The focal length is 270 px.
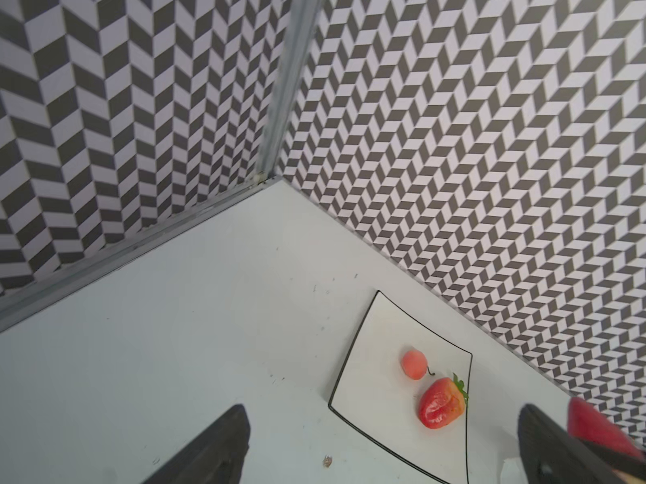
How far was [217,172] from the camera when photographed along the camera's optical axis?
52.9 centimetres

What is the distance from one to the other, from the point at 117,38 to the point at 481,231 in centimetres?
55.8

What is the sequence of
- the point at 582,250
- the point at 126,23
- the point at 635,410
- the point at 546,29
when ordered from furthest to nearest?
the point at 635,410 → the point at 582,250 → the point at 546,29 → the point at 126,23

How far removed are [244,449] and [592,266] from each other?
24.36 inches

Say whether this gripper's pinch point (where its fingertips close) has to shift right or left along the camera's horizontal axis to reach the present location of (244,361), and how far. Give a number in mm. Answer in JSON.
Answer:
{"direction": "left", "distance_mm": 113}

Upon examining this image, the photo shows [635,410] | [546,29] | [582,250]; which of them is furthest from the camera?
[635,410]

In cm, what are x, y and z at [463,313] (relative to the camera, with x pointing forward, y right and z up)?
(58.6, 33.5, -15.8)

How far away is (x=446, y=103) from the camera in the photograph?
0.44 metres

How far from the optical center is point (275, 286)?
1.501 ft

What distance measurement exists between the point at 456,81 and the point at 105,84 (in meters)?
0.45

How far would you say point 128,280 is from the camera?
15.33 inches

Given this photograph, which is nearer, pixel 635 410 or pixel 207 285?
pixel 207 285

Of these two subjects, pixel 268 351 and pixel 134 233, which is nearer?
pixel 268 351

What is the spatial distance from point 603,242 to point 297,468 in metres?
0.58

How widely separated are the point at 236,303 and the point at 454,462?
15.18 inches

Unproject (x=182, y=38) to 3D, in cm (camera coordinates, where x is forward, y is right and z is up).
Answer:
(34.4, -14.8, 20.8)

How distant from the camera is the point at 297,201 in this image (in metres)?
0.64

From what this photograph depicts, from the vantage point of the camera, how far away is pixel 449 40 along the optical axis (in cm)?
40.5

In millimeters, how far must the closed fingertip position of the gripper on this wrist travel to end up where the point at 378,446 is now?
324

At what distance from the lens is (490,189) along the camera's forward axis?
0.46 m

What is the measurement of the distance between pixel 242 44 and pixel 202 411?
0.44 m

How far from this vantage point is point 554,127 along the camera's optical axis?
1.234 ft

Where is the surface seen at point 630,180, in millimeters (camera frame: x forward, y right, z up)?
(350, 480, 95)

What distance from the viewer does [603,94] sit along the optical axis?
33.3 cm

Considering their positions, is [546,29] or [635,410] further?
[635,410]

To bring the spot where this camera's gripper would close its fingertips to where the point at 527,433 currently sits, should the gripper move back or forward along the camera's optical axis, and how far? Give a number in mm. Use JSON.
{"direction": "back", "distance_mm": 19}

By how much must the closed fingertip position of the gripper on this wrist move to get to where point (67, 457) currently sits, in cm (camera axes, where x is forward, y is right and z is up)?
(17.4, -23.1, -11.6)
